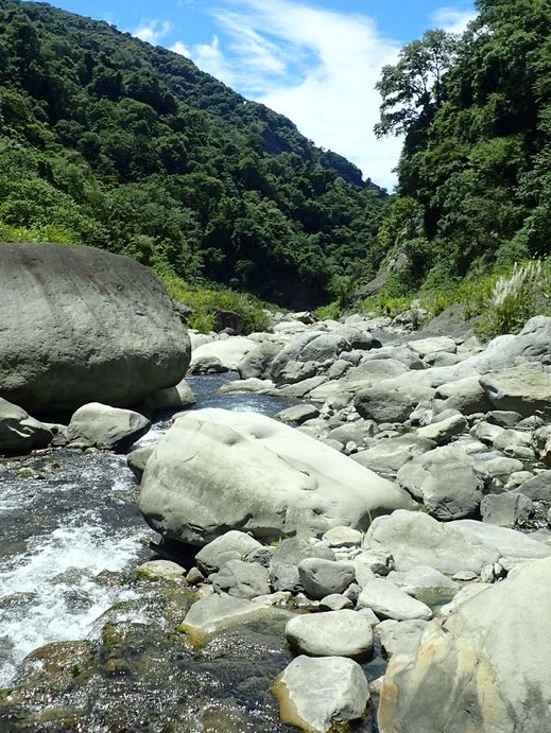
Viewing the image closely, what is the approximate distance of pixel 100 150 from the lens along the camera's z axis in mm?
57968

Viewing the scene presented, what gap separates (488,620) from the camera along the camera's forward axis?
3.02 m

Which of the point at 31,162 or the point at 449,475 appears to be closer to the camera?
the point at 449,475

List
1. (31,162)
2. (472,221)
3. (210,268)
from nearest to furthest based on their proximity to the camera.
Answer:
(472,221)
(31,162)
(210,268)

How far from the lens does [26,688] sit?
3.55m

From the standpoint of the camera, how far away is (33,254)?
10.9m

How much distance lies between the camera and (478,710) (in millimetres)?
2744

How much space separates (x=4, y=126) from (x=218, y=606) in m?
49.3

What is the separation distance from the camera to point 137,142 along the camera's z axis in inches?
2424

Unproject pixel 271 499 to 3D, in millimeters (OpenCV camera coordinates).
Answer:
(-43, 1143, 5673)

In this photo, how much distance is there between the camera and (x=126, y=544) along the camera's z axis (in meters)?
5.74

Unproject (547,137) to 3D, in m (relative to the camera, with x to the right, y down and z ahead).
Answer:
(10.77, -9.13, 27.36)

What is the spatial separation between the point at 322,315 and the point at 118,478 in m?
41.6

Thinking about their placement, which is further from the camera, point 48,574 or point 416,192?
point 416,192

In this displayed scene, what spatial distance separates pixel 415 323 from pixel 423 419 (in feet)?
52.4

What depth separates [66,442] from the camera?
360 inches

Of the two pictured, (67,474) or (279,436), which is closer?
(279,436)

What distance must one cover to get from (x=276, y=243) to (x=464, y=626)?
6471 cm

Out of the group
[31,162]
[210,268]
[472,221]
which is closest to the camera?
[472,221]

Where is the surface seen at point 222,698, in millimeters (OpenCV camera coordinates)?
(-292, 1811, 3560)

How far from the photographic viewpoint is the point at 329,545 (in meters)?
5.29

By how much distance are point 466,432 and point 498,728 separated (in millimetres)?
6384

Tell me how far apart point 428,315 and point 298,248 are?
155ft
